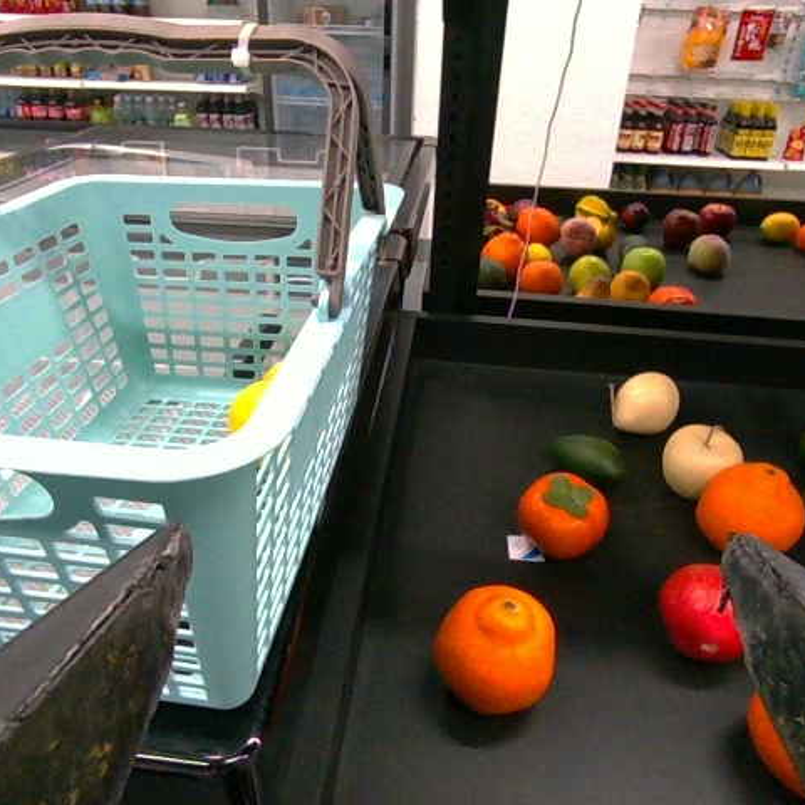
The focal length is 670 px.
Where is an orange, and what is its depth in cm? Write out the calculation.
Location: (497, 644)
Opposite edges: (494, 586), (494, 715)
Apparent span = 715 - 586 = 129 px
Real span ≈ 9.3 cm
Depth = focal length * real span / apparent span = 670 * 9.3 / 129 = 48.3 cm
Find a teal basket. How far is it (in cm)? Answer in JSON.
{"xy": [114, 336], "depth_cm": 57.3}
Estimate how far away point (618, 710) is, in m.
0.524
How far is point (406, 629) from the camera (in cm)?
58.4
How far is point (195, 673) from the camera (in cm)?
31.5
